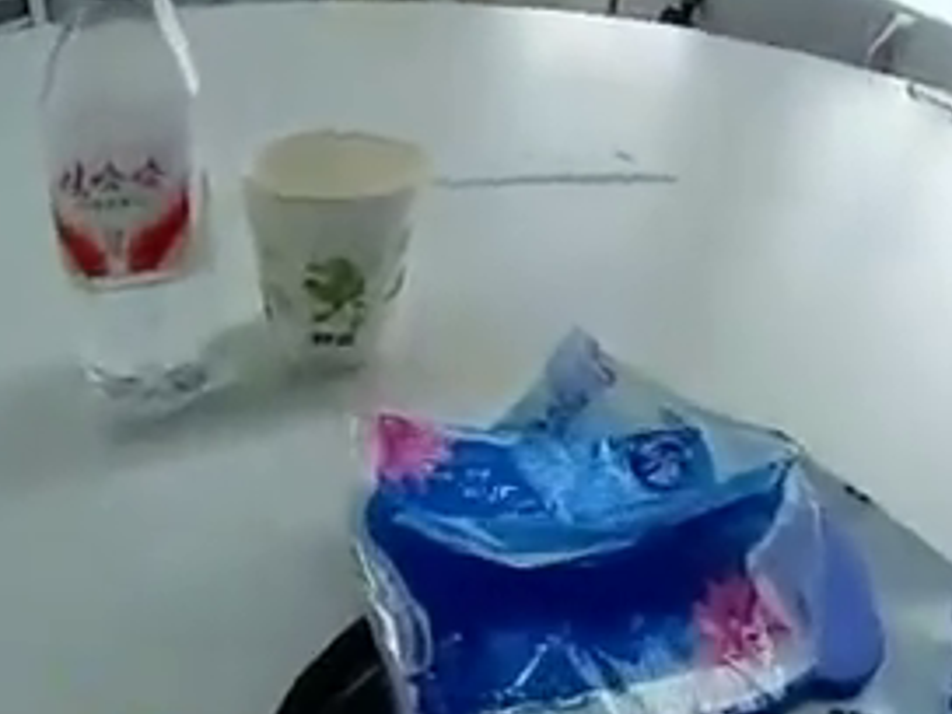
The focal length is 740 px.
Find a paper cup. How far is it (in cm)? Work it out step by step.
Location: (337, 229)
Endpoints: (257, 248), (407, 248)
Apparent size = 407 - 257 = 150 px
Physical size ≈ 5.5 cm
Distance = focal length · physical size / apparent size = 740 · 5.5 / 150 = 27.1 cm
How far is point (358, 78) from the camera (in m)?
0.591
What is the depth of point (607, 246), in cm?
41.1
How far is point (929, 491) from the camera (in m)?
0.292
